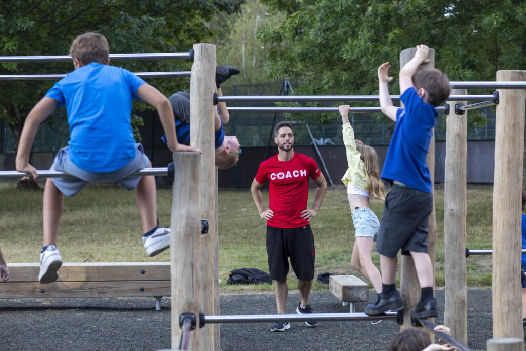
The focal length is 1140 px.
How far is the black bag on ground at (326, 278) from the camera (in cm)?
1507.0
